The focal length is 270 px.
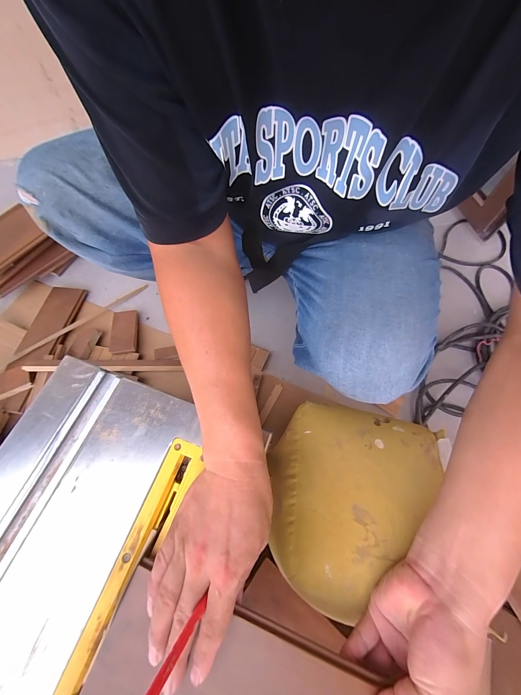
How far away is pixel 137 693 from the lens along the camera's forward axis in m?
0.227

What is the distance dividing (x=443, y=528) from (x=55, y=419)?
0.436 metres

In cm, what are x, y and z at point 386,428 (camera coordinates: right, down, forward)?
(17.6, 11.3, 37.7)

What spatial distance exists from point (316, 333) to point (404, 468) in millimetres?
199

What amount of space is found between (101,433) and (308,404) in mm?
279

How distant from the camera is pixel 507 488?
0.742 ft

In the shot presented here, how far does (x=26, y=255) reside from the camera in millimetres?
731

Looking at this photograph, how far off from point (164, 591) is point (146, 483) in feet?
0.341

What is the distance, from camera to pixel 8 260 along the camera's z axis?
699 millimetres

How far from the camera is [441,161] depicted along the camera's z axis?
0.205m

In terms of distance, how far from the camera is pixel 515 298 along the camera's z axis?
0.274 m

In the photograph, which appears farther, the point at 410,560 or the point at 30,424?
the point at 30,424

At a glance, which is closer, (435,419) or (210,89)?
(210,89)

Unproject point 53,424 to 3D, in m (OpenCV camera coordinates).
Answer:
(-0.255, 0.095, 0.333)

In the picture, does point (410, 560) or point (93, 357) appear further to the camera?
point (93, 357)

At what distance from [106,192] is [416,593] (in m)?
0.575

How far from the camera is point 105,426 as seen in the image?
331 millimetres

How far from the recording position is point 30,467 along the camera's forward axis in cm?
31.1

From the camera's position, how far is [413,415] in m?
0.605

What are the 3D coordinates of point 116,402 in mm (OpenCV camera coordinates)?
(-182, 69, 343)

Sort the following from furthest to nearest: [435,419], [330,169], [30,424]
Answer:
[435,419], [30,424], [330,169]

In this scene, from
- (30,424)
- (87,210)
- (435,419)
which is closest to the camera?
(30,424)

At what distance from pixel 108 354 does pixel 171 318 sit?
0.466 m
